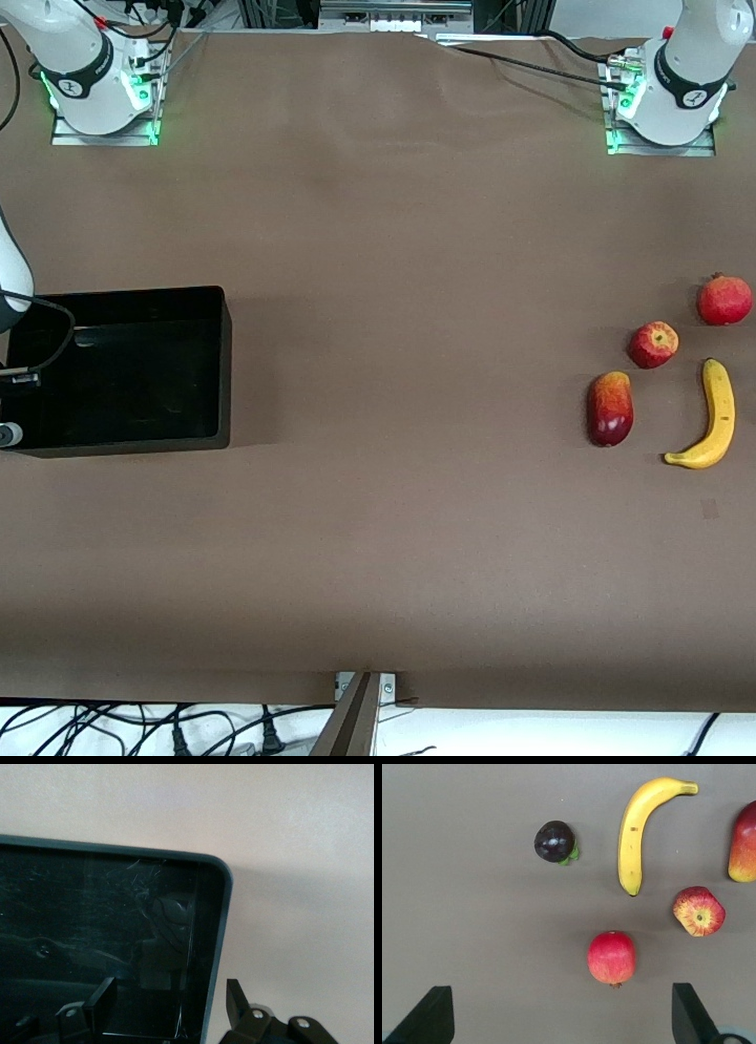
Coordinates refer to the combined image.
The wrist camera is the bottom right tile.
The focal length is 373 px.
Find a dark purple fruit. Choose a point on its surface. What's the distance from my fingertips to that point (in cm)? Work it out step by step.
Where the fingertips would meet: pixel (565, 993), depth ≈ 16.4 cm
Dark purple fruit: pixel (555, 840), depth ≈ 54.3 cm
Forward = object depth − fingertip depth = 54.3 − 16.4 = 37.9 cm
Right of the fingertips ≈ -3.8 cm
Down from the fingertips ≈ -8.0 cm
Total distance = √(forward² + right² + down²) = √(37.9² + (-3.8)² + (-8.0)²) = 38.9 cm
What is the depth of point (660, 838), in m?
0.572
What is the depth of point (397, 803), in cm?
61.5
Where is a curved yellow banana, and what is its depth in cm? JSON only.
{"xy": [638, 830], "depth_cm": 54.0}
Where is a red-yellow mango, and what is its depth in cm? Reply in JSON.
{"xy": [755, 840], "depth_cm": 50.1}
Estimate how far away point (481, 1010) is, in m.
0.662
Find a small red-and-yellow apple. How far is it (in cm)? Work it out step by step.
Location: (698, 910)
Edges: (682, 890), (715, 932)
Apparent span = √((715 − 682)² + (932 − 890)²) = 53 px
Actual span ≈ 7.6 cm
Distance from the camera = focal length × actual span / apparent span = 373 × 7.6 / 53 = 53.5 cm
